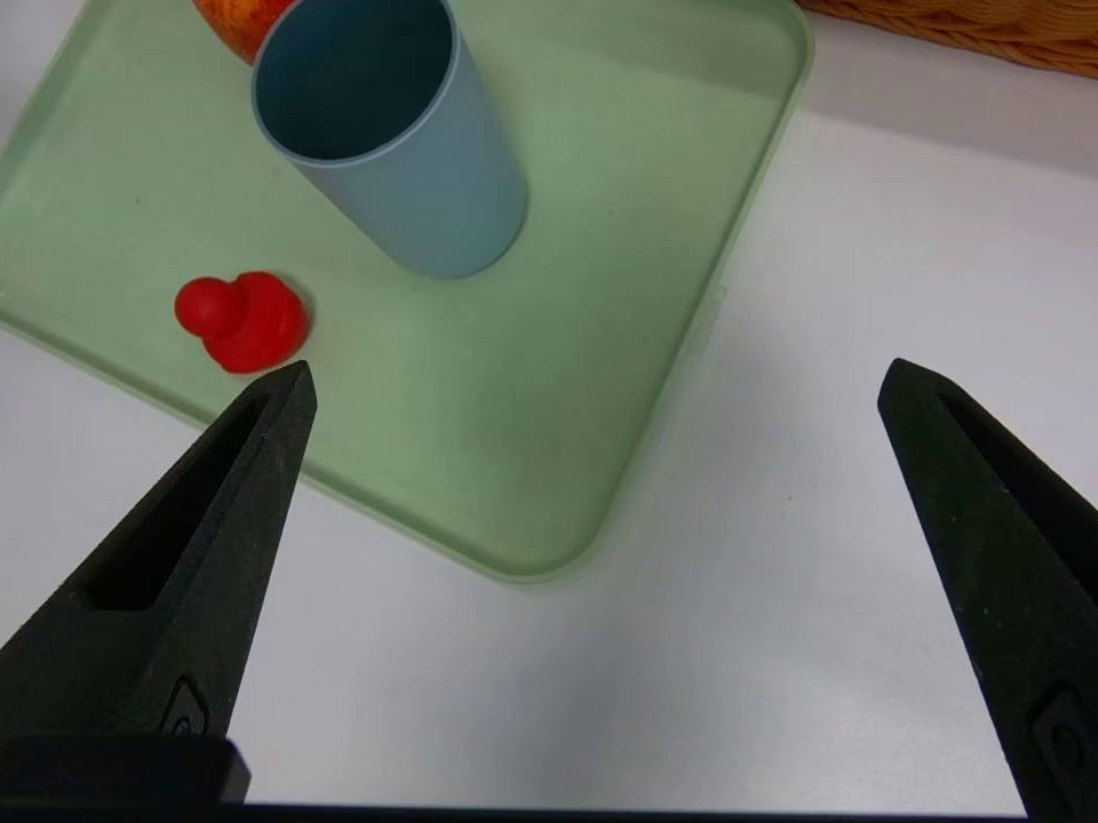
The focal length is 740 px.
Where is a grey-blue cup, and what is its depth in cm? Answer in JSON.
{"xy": [370, 98], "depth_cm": 28.3}
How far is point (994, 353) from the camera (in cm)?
26.8
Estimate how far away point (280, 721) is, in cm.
29.8
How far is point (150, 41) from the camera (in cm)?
40.4
